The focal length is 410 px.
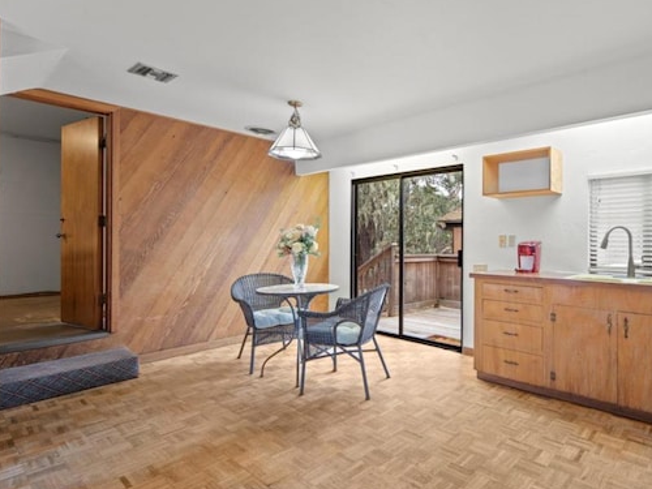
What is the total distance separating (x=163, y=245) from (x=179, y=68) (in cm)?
188

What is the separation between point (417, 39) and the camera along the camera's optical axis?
2.49m

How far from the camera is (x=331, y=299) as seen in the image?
5773mm

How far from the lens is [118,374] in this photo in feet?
11.7

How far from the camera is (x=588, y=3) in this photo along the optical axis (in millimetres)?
2023

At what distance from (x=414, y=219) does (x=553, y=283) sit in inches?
84.1

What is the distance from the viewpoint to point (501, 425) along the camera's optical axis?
2.59 meters

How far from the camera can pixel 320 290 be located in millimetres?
3658

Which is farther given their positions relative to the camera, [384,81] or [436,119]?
[436,119]

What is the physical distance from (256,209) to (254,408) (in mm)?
2582

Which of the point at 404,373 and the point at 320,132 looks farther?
the point at 320,132

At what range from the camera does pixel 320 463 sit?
222 cm

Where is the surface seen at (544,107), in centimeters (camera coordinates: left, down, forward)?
(-169, -106, 304)

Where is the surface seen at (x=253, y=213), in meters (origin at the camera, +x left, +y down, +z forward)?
(0.85, -0.38, 4.95)

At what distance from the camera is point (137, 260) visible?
162 inches

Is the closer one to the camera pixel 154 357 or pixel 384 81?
pixel 384 81

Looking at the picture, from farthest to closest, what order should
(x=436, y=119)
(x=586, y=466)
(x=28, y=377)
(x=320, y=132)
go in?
(x=320, y=132) → (x=436, y=119) → (x=28, y=377) → (x=586, y=466)

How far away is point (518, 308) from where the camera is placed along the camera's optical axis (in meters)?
3.21

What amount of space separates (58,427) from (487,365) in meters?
3.15

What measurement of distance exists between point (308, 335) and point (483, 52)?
7.87ft

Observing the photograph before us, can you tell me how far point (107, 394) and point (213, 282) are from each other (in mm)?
1587

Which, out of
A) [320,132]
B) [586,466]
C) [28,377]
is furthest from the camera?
[320,132]

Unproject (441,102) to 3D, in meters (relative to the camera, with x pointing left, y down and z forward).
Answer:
(-1.04, -1.27, 3.58)
